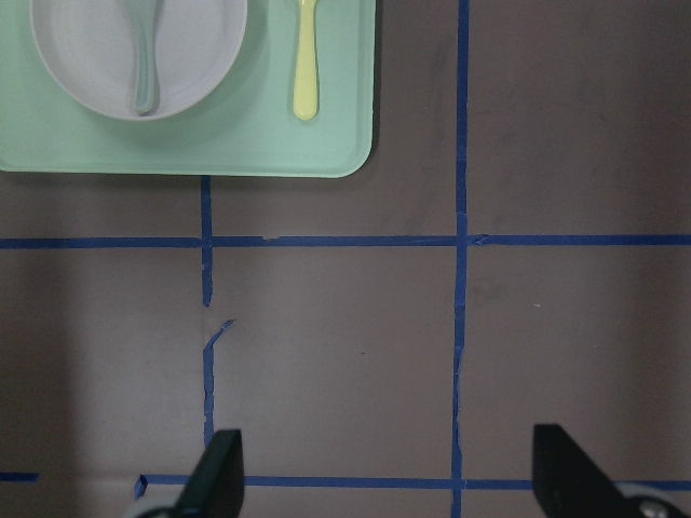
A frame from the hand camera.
Input: Tell me the distance from the camera to the fork seen at (308,64). [cm] Return JSON.
Output: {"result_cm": 46.4}
Input: please estimate depth for the plate seen at (211,64)
[cm] Return JSON.
Output: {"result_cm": 46.8}
Input: Please report the distance between the lens and pixel (44,92). [cm] Return JSON.
Output: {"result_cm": 47.8}
